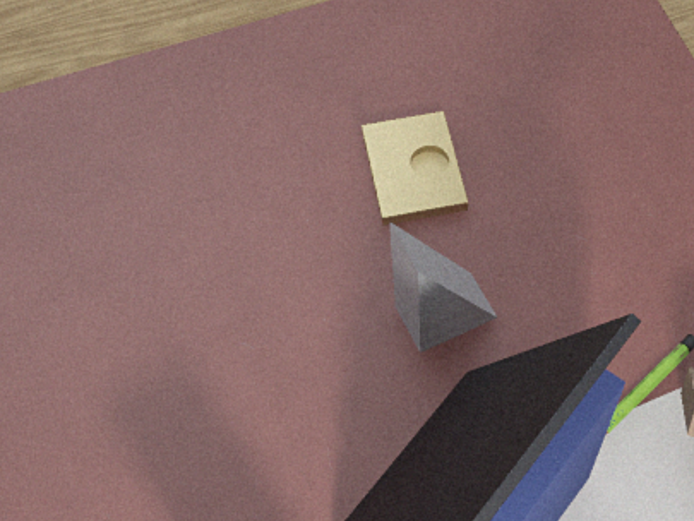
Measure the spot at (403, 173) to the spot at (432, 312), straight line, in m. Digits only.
0.16
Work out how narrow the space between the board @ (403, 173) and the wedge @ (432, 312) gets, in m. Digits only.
0.06
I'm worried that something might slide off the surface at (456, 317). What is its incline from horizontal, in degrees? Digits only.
90
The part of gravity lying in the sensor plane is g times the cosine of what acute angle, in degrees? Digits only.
60
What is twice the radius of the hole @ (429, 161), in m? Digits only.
0.03
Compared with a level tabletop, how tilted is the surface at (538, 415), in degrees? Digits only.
65
